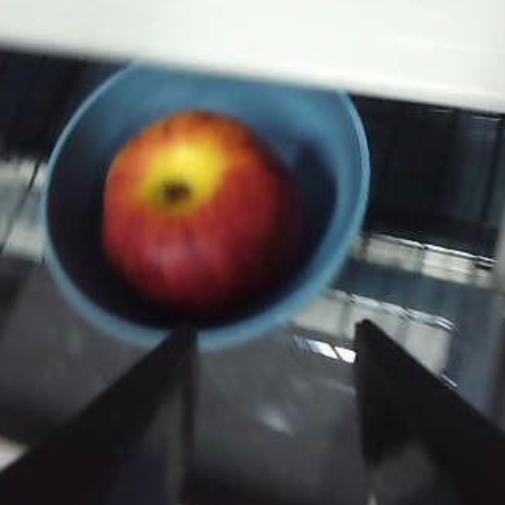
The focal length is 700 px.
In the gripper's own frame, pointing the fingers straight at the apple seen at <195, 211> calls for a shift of 2.6 cm to the left and 2.1 cm down.
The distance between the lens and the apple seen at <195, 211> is 22.9 cm.
